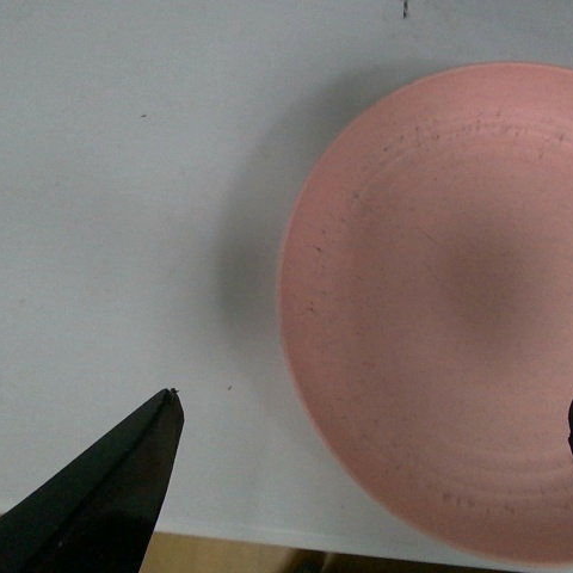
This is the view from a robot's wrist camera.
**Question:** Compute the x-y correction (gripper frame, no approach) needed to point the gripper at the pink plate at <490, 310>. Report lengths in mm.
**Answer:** You'd move 73 mm right and 54 mm down.

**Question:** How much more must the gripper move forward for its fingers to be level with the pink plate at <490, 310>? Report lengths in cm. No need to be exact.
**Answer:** Approximately 12 cm.

